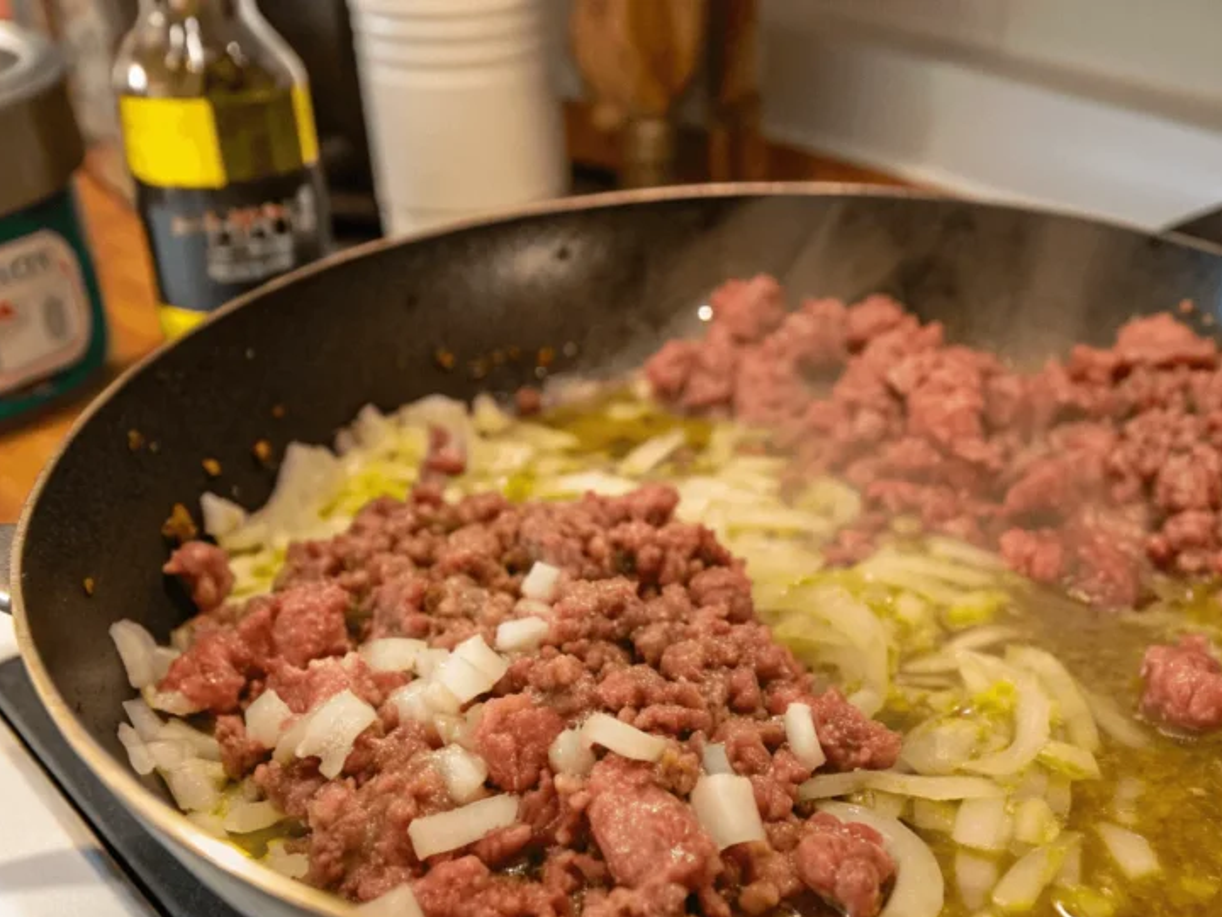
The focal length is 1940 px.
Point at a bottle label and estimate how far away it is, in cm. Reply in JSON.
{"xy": [224, 196], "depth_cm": 51.4}
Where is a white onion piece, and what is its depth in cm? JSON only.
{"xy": [910, 877], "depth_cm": 37.4}
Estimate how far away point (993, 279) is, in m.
0.530
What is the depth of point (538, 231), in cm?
51.8
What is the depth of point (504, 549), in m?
0.454
